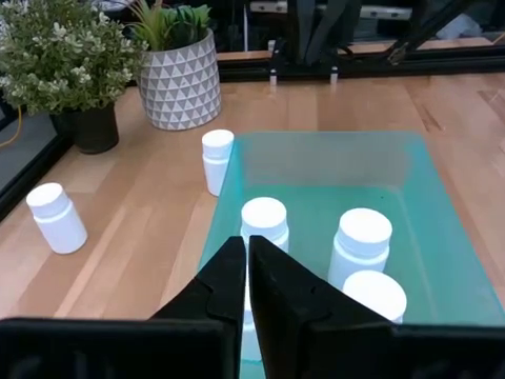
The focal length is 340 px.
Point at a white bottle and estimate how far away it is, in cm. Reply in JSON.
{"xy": [48, 201], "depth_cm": 33.4}
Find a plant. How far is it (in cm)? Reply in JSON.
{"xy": [65, 57], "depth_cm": 40.3}
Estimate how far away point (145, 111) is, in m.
0.569
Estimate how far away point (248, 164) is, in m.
0.400
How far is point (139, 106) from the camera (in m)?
0.647
